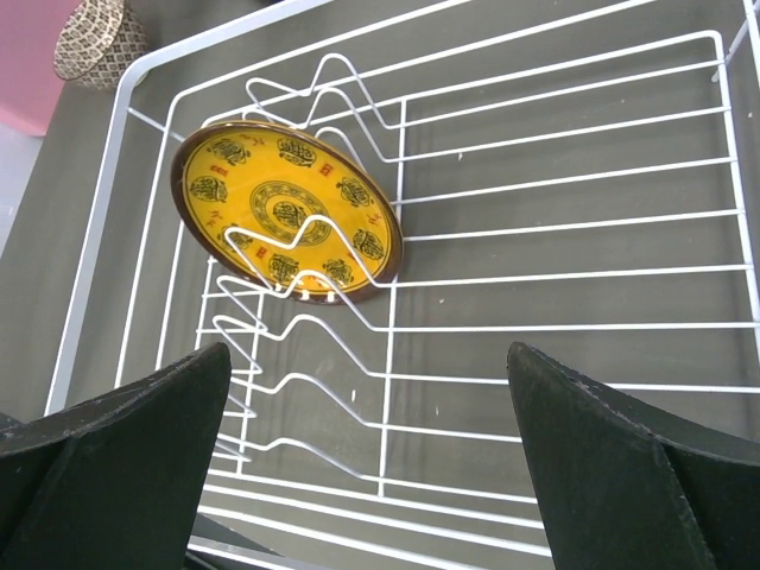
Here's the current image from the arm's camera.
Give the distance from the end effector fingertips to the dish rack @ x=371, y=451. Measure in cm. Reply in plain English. The straight-line distance between the gripper tips and the dish rack @ x=371, y=451 is 18.1 cm.
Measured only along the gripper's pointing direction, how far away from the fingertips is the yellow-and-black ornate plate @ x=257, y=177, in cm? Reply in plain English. The yellow-and-black ornate plate @ x=257, y=177 lies ahead of the gripper tips, along the gripper axis, by 15.3 cm.
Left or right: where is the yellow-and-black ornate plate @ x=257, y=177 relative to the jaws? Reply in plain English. In the photo, the yellow-and-black ornate plate @ x=257, y=177 is found to the left of the gripper.
